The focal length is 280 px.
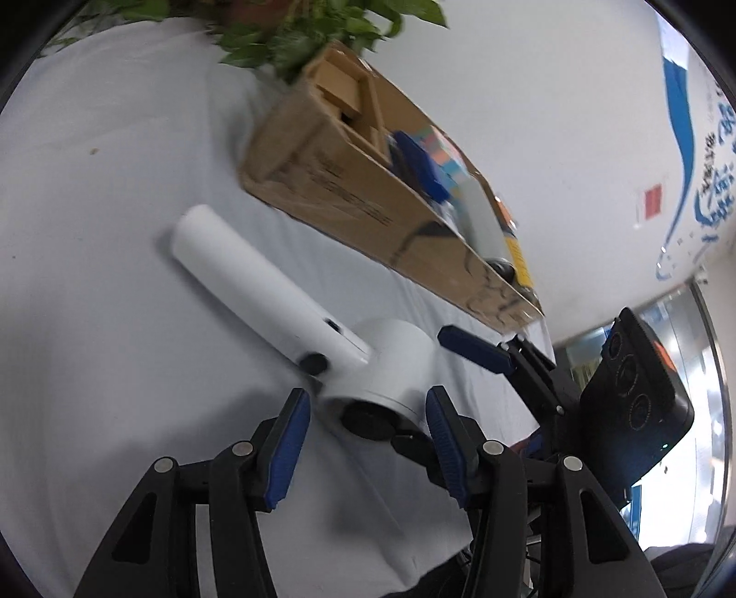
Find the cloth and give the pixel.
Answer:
[115, 183]

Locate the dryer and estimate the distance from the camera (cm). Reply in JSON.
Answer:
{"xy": [321, 349], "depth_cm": 12.5}

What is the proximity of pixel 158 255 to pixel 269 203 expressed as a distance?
8.6cm

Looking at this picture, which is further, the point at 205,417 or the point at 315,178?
the point at 315,178

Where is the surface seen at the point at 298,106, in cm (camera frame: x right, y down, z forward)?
(-4.2, -13.1, 13.8)

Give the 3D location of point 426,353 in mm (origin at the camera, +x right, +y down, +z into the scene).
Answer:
(32, 20, 148)

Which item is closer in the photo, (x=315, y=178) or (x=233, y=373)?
(x=233, y=373)

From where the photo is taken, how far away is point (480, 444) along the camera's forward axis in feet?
0.255

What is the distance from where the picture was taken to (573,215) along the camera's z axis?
91.7 centimetres

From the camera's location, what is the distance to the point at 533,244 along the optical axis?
3.609 feet

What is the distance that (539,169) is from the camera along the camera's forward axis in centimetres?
74.1

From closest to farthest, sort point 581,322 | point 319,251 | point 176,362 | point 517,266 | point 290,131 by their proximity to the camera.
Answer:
point 176,362, point 290,131, point 319,251, point 517,266, point 581,322

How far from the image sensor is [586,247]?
3.601 feet

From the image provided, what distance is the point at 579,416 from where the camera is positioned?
0.142 metres

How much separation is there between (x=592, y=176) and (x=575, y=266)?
0.657m

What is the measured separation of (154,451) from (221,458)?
0.141ft

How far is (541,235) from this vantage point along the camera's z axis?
104.6 centimetres

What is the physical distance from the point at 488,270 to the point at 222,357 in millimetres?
241

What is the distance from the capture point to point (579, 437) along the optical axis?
0.131m
